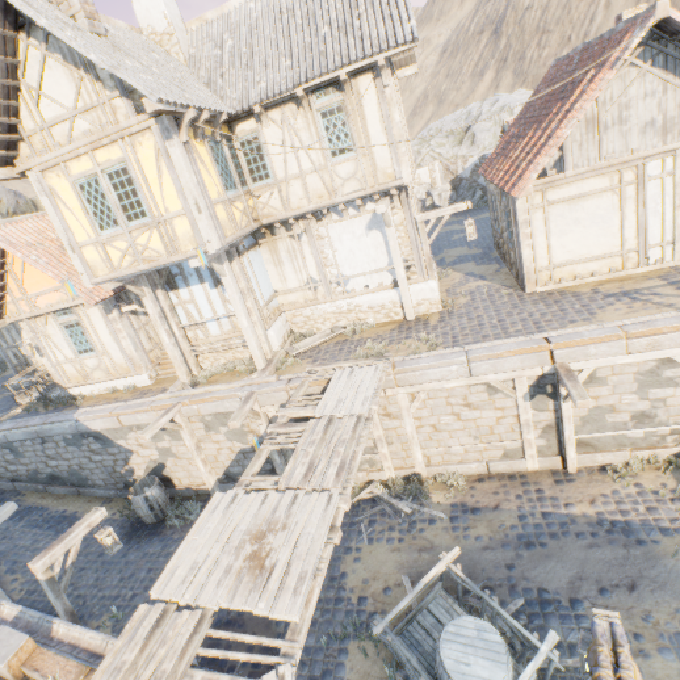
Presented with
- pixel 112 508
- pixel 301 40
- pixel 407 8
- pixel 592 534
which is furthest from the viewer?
pixel 112 508

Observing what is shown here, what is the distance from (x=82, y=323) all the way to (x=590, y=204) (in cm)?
1584

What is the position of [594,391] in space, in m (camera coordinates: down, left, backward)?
(1.17, -5.74, -9.81)

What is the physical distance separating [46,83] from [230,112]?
401cm

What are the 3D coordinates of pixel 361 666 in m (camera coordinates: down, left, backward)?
(5.96, -0.38, -7.77)

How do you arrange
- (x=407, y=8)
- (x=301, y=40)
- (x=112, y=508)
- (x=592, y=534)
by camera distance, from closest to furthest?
(x=592, y=534) < (x=407, y=8) < (x=301, y=40) < (x=112, y=508)

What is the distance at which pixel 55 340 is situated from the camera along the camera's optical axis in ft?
47.4

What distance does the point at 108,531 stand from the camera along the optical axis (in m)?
8.86

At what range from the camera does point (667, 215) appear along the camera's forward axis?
11.2m

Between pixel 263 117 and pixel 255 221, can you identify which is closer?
pixel 263 117

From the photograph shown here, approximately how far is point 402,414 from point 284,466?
397 centimetres

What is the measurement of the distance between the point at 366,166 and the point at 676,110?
23.9 ft

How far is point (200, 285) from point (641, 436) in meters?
12.2

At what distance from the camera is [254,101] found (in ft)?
35.5

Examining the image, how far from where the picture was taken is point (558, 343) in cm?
943

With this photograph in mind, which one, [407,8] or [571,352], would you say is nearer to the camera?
[571,352]

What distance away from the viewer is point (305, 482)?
7255 mm

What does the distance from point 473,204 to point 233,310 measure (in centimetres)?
1986

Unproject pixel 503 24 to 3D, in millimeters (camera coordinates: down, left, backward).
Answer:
(-46179, -23761, -62052)

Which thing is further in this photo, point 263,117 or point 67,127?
point 263,117

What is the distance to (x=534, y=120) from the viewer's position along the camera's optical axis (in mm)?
13273

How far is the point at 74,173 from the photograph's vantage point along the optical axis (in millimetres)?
9637

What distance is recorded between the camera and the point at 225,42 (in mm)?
11754
